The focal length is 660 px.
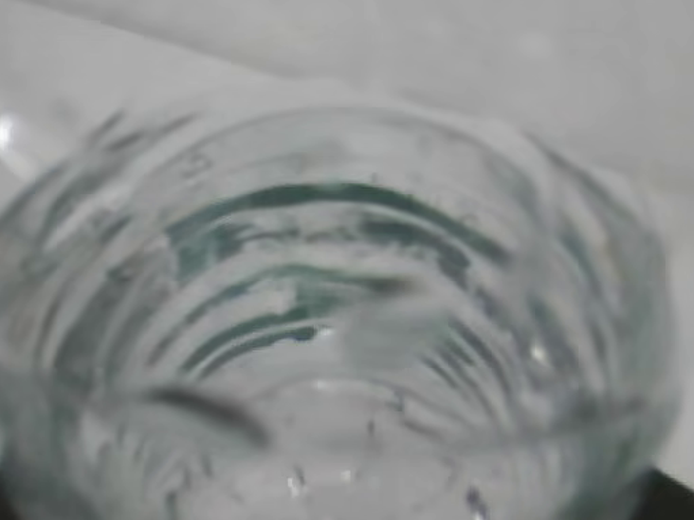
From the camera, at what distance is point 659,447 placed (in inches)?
11.10

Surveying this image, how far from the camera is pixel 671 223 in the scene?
1.332ft

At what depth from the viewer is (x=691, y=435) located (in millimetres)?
291

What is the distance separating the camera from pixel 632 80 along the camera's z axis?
0.426m

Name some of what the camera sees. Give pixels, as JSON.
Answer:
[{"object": "Yibao mineral water", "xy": [318, 341]}]

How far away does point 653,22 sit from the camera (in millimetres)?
401

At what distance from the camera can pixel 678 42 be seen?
15.88 inches

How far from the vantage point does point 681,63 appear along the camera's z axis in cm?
41.0
